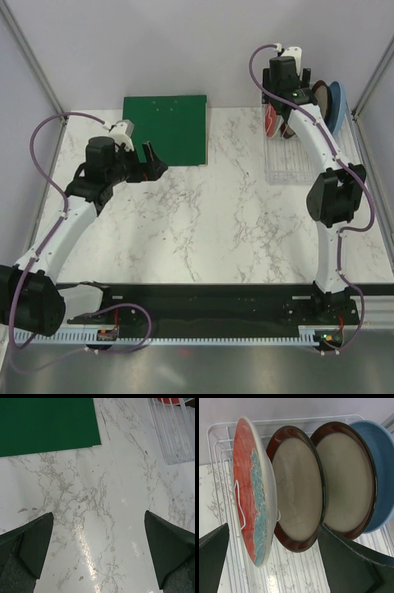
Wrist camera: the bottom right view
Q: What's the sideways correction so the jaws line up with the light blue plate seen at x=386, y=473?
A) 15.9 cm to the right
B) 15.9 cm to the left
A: A) 15.9 cm to the right
